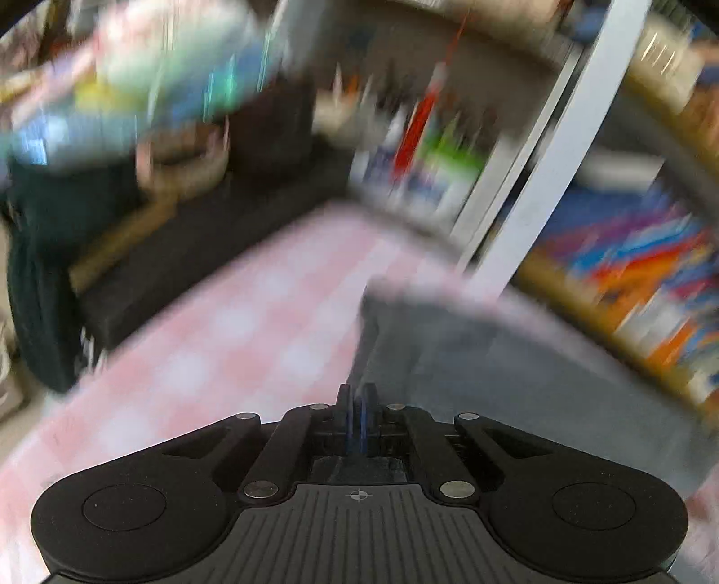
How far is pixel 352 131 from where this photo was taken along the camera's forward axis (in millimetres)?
427

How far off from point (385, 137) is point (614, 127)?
1.228ft

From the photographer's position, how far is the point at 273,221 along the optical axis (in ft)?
0.888

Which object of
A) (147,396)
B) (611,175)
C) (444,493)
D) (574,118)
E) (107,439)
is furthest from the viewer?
(611,175)

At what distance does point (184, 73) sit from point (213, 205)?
0.391 feet

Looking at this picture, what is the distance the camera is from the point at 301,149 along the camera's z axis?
0.284 m

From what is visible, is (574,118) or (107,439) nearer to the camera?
(107,439)

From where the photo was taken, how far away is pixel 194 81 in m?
0.186

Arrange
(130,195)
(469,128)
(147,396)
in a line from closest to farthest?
1. (147,396)
2. (130,195)
3. (469,128)

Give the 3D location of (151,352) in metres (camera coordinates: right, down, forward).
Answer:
(-0.116, 0.023, 0.160)

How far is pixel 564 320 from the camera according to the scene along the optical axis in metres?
0.404

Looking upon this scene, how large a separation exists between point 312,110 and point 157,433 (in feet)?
0.925

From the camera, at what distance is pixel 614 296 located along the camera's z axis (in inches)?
14.68

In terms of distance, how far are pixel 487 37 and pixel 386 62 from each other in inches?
8.21

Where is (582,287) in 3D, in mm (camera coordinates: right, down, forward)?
(291, -31, 370)

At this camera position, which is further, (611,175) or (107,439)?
(611,175)

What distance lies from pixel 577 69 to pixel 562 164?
0.437 feet

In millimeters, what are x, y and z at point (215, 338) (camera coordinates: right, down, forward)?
(-85, 16, 184)

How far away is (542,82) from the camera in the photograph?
0.409 metres

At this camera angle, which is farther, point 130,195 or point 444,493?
point 130,195

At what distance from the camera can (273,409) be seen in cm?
16.7

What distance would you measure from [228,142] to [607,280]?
0.486 m

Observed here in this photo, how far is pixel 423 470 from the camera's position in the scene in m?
0.067
